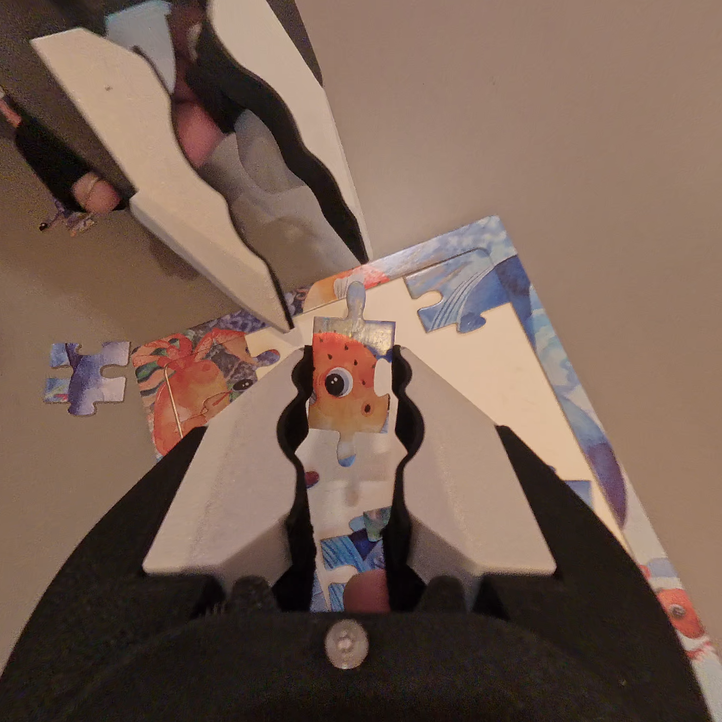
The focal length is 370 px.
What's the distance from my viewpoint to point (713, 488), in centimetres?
It's roughly 17.1 cm from the lens.

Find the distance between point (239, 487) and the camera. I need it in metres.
That's 0.074 m.

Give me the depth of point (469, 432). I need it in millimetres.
Maybe 91 mm.

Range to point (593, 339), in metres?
It's roughly 0.193 m from the lens.

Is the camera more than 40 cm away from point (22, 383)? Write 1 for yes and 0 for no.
0

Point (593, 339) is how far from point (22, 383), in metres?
Just about 0.309 m.

